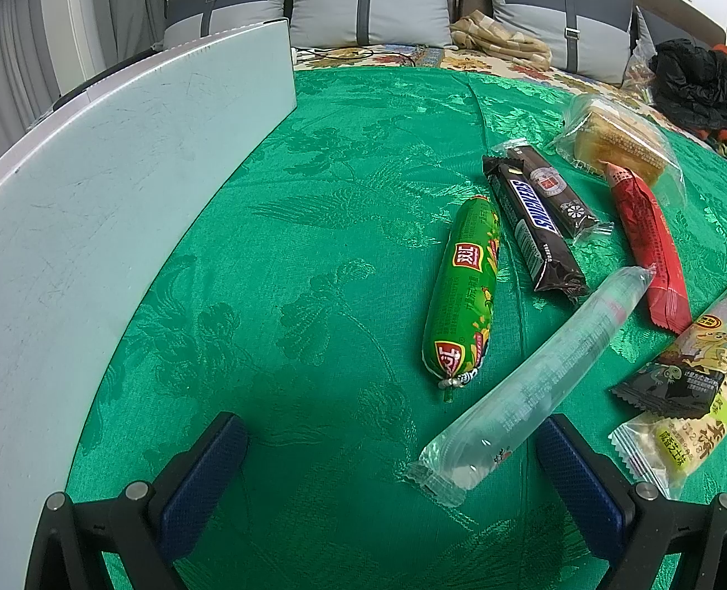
Query: From the camera's point of view, how much farther is the point at x=448, y=411 than the point at x=194, y=532?
A) 1.8 inches
B) 3.2 inches
Result: A) 1.8 inches
Query: How much more depth does the point at x=648, y=179 have than the point at x=389, y=533?
A) 3.8 inches
B) 2.3 inches
Result: A) 3.8 inches
Query: Give the depth of the point at x=558, y=196 relative to the camera.
A) 2.4 inches
B) 3.4 inches
C) 6.7 inches
D) 4.8 inches
Result: C) 6.7 inches
Query: Of the two, the point at x=583, y=333 and the point at x=566, y=175, which one is farther back?
A) the point at x=583, y=333
B) the point at x=566, y=175
Result: B) the point at x=566, y=175
Query: What's the distance between the point at x=648, y=179 and the point at x=194, y=532?
A) 6.5 inches
B) 12.8 inches
Result: B) 12.8 inches
Query: distance the point at x=558, y=196 and the point at x=583, y=333
A) 5.5 inches
B) 7.9 inches
C) 3.8 inches
D) 11.3 inches
Result: C) 3.8 inches
